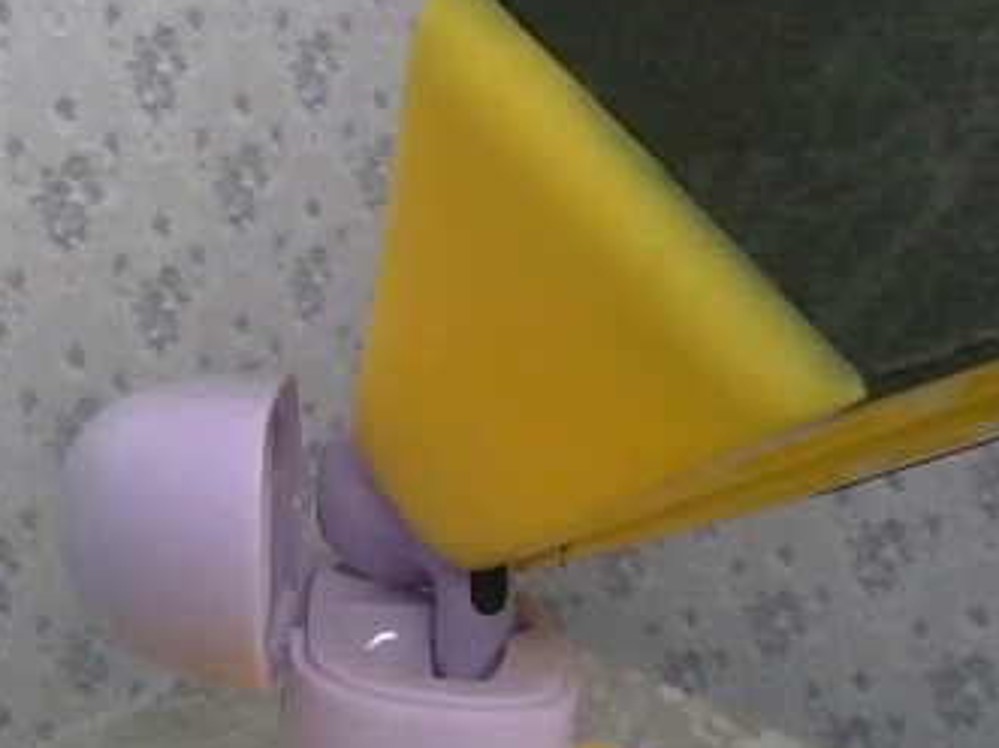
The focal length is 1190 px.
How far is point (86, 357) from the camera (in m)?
0.642
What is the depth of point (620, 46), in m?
0.064
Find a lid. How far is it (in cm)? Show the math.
Pixel: (182, 547)
Edge pixels: (176, 388), (189, 677)
Span in pixels = √((189 - 176)² + (677 - 388)²) = 289 px
True span ≈ 2.0 cm
Depth = focal length · true span / span in pixels = 1190 · 2.0 / 289 = 8.2 cm
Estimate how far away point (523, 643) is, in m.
0.084
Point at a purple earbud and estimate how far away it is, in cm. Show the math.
Pixel: (363, 526)
Edge pixels: (327, 450), (500, 655)
Span in pixels = √((500 - 327)² + (655 - 450)²) = 268 px
True span ≈ 2.0 cm
Depth = focal length · true span / span in pixels = 1190 · 2.0 / 268 = 8.9 cm
